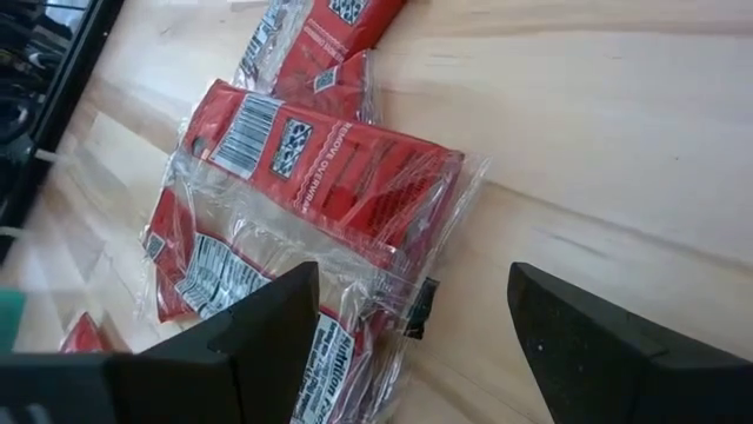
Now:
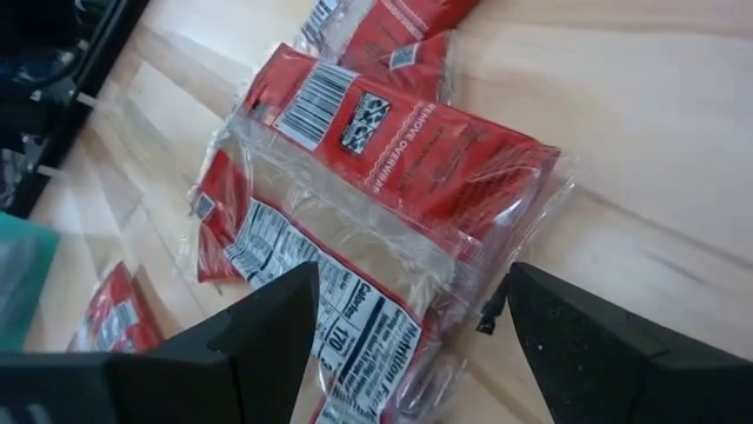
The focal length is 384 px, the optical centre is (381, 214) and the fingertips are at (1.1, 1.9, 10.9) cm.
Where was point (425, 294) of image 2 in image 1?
[354, 305]
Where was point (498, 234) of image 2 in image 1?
[413, 240]
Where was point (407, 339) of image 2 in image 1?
[343, 351]
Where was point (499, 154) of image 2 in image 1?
[408, 164]
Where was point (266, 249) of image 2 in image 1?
[214, 280]
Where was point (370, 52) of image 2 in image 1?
[298, 78]
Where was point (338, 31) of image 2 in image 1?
[269, 62]
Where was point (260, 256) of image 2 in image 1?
[209, 287]
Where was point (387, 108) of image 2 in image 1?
[309, 132]
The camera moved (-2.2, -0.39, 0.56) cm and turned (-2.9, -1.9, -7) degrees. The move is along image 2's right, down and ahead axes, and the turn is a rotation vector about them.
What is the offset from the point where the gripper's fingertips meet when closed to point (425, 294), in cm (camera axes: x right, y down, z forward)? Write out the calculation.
Match in image 1: (354, 305)
Lens distortion: small
Without the rotation = (354, 305) rotated by (2.9, 1.9, 7) degrees = (357, 281)
Shift in x = 357 - 425 = -68 px
Pixels from centre = 357 - 381 = -24 px
Depth = (focal length * move right - pixels from centre * move ahead) / shift = (384 * (-2.2) - (-24) * 0.56) / (-68) = (-844.8 - (-13.44)) / (-68) = -831.36 / (-68) = 12.2 cm
Right of the camera = (x - centre x) * depth / focal length = (425 - 381) * 12.2 / 384 = 1.4 cm
Down from the camera = (y - centre y) * depth / focal length = (294 - 214) * 12.2 / 384 = 2.5 cm
From the fingertips = (right, down, depth) - fingertips = (1.4, 2.5, 12.2) - (1.1, 1.9, 10.9) = (0.3, 0.6, 1.3) cm
Between the fingers? maybe
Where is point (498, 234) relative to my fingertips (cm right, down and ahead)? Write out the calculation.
Match in image 1: (413, 240)
Lens distortion: small
Without the rotation = (413, 240) rotated by (2.9, 1.9, 7) degrees = (424, 225)
Shift in x = 424 - 498 = -74 px
Pixels from centre = 424 - 381 = 43 px
Depth = (focal length * move right - pixels from centre * move ahead) / shift = (384 * (-2.2) - 43 * 0.56) / (-74) = (-844.8 - 24.08) / (-74) = -868.88 / (-74) = 11.7 cm
Right of the camera = (x - centre x) * depth / focal length = (498 - 381) * 11.7 / 384 = 3.6 cm
Down from the camera = (y - centre y) * depth / focal length = (234 - 214) * 11.7 / 384 = 0.6 cm
From the fingertips = (right, down, depth) - fingertips = (3.6, 0.6, 11.7) - (1.1, 1.9, 10.9) = (2.5, -1.3, 0.8) cm
Between the fingers? maybe
